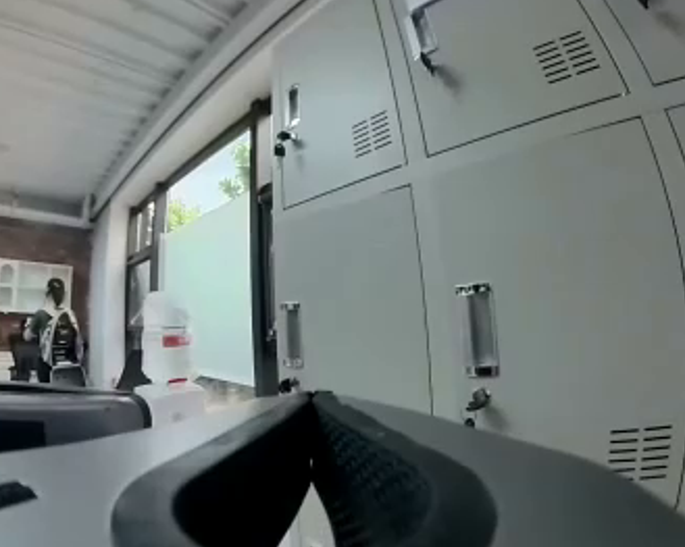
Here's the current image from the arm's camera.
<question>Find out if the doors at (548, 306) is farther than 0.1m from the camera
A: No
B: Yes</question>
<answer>B</answer>
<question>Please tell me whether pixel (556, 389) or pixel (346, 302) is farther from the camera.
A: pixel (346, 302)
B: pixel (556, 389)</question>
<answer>A</answer>
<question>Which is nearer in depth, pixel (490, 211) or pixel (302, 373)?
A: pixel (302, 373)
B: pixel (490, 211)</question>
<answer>B</answer>
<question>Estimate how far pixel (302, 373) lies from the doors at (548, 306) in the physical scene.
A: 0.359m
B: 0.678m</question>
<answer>A</answer>
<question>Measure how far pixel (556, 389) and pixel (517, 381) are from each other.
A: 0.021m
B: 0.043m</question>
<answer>B</answer>
